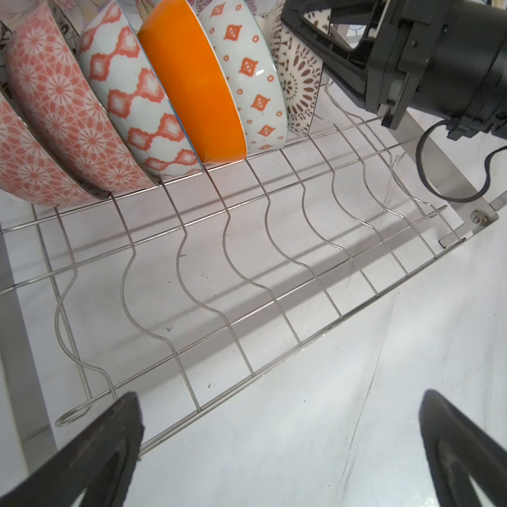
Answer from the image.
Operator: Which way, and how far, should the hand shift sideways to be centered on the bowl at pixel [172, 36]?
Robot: left: 6.6 cm
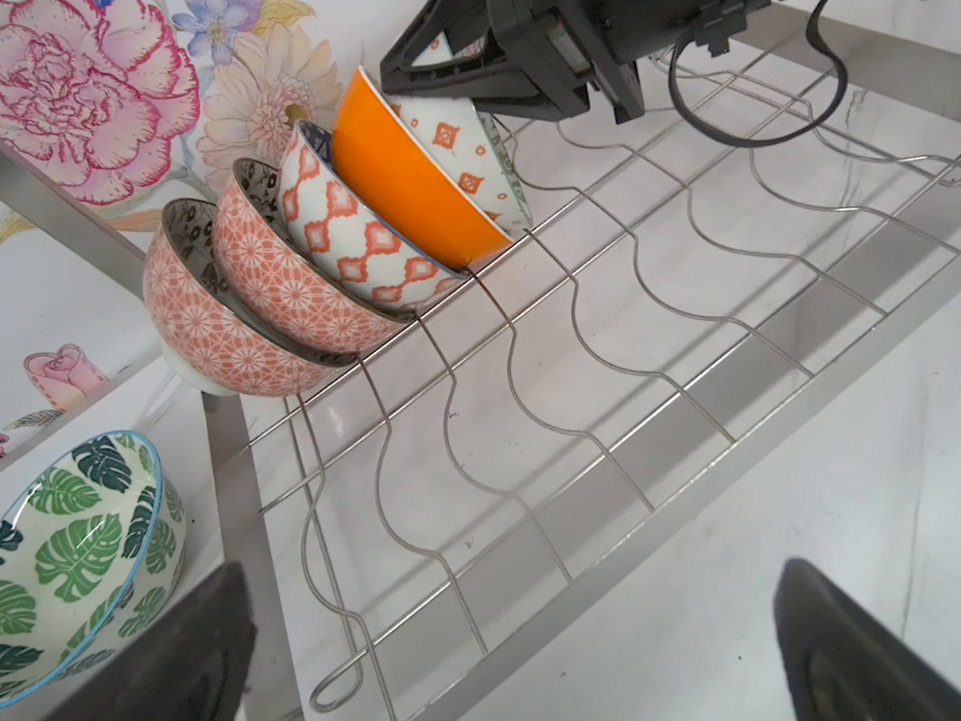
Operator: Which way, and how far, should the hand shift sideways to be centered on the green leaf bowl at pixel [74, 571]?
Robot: left: 25.6 cm
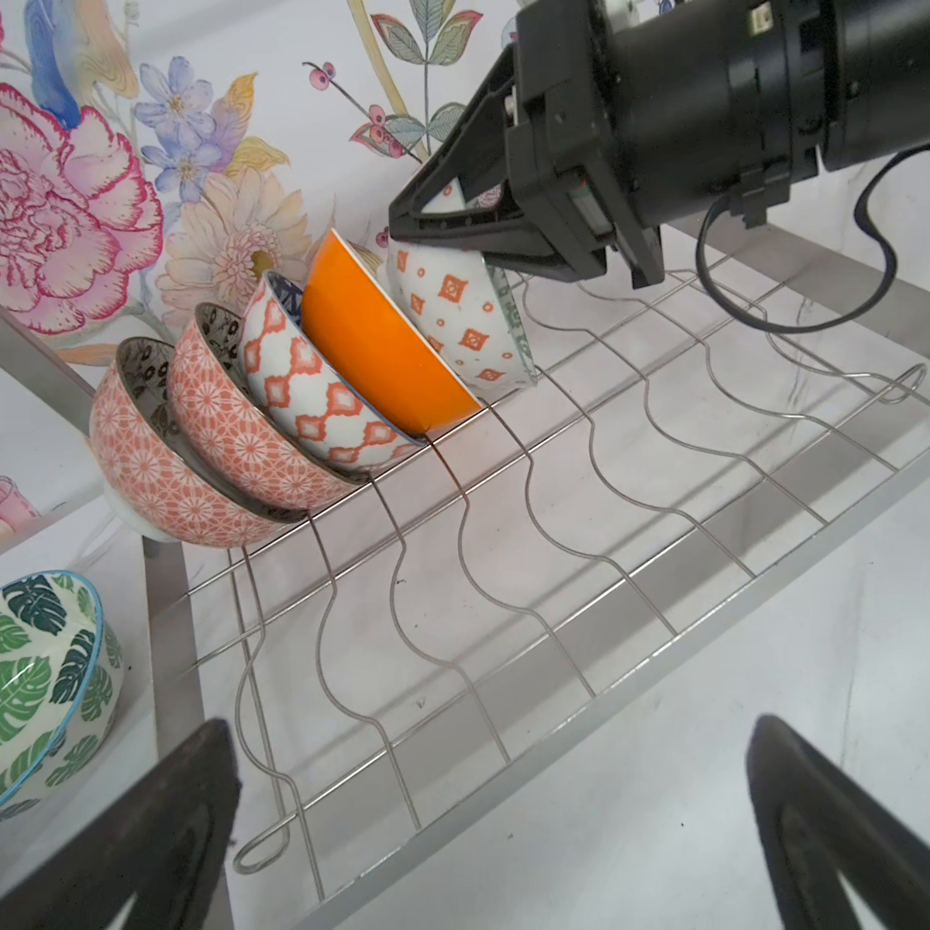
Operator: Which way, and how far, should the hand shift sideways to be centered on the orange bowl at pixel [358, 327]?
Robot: left: 6.0 cm
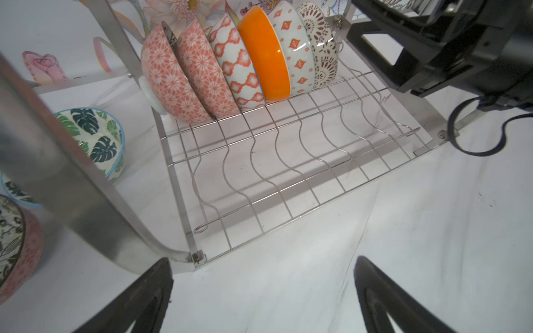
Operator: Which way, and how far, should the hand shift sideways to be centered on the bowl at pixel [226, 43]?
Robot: left: 4.0 cm
